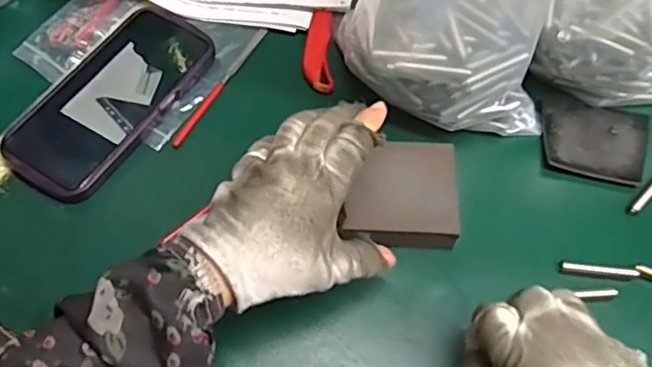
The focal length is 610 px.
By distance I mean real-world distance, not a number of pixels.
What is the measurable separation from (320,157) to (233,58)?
0.174m

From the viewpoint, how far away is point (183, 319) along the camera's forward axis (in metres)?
0.292

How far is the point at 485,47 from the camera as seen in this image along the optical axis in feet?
1.348

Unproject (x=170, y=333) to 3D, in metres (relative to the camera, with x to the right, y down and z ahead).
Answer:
(-0.075, 0.072, 0.287)

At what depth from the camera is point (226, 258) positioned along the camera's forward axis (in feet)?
1.003

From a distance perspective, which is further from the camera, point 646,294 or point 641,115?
point 641,115

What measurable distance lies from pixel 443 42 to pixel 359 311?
0.597ft

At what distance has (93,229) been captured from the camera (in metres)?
0.420

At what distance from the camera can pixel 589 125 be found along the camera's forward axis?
0.463m

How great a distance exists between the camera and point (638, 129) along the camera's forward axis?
46.2 centimetres

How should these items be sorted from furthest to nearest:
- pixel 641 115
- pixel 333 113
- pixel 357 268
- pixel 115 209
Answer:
pixel 641 115 → pixel 115 209 → pixel 333 113 → pixel 357 268

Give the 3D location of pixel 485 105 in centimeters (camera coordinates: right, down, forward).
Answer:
(11.0, -5.3, 42.2)

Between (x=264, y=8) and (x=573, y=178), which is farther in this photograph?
(x=264, y=8)

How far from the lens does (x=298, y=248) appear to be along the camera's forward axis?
32.5cm

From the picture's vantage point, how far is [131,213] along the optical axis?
43.0 cm

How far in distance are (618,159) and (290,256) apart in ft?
0.882

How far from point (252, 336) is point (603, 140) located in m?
0.293

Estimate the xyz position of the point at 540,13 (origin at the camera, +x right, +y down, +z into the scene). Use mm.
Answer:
(147, -117, 424)

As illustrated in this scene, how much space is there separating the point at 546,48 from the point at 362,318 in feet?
0.779

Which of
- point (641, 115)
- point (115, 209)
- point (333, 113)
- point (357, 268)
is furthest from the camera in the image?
point (641, 115)

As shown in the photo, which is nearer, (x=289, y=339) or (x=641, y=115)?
(x=289, y=339)

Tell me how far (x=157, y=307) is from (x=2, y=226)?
0.620 feet

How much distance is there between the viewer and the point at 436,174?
0.411m
